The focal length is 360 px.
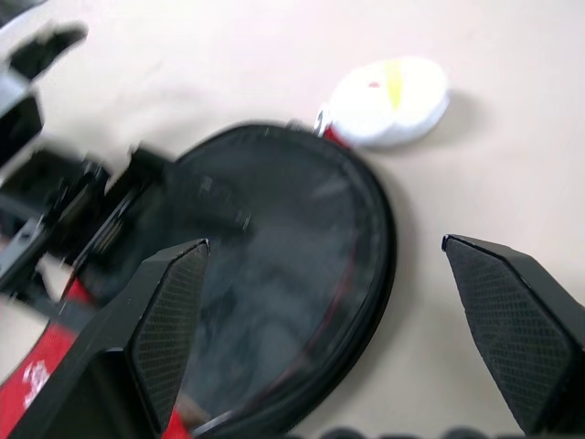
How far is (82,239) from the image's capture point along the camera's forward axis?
0.198 metres

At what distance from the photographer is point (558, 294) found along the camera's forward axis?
6.8 centimetres

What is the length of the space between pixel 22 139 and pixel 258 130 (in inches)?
5.18

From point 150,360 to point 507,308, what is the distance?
72 mm

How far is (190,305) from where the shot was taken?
0.287 feet

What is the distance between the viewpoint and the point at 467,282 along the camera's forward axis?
92 mm

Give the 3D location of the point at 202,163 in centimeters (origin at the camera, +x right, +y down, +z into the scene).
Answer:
(-5.6, -3.7, 23.8)

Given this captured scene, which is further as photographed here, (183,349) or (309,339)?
(309,339)

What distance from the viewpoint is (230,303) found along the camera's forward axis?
0.619ft

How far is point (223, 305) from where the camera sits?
190mm

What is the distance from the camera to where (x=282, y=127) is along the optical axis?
0.240 meters

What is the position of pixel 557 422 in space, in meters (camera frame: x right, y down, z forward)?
(0.048, 0.036, 0.063)

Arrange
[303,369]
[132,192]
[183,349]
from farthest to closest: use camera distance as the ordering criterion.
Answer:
[132,192] → [303,369] → [183,349]

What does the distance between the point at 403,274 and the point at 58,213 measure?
177 millimetres

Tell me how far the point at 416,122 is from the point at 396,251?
0.082m

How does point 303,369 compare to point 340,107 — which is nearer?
point 303,369

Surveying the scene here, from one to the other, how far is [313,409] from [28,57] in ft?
0.697

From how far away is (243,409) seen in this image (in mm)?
159

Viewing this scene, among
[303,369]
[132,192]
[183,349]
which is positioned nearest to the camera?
[183,349]

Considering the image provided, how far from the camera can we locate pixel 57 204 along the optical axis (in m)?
0.178

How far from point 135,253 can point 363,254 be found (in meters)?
0.129

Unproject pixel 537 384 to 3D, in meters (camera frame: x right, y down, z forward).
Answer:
(0.046, 0.031, 0.066)

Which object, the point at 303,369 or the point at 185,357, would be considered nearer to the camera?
the point at 185,357
